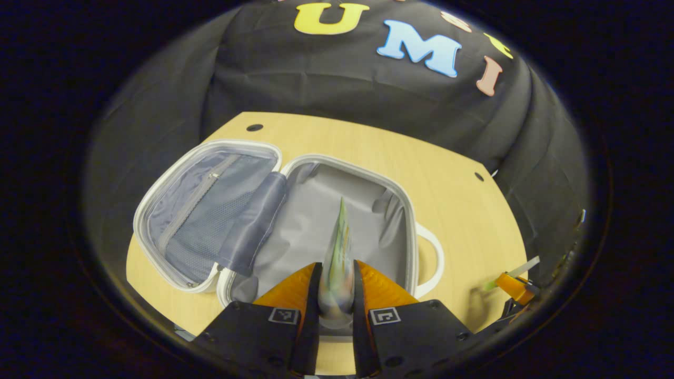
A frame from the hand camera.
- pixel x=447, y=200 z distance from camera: 38 centimeters
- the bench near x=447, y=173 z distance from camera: 47 centimeters
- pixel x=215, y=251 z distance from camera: 19 centimeters
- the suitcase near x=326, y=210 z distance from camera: 31 centimeters
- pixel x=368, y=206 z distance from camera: 32 centimeters
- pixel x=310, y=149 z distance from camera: 44 centimeters
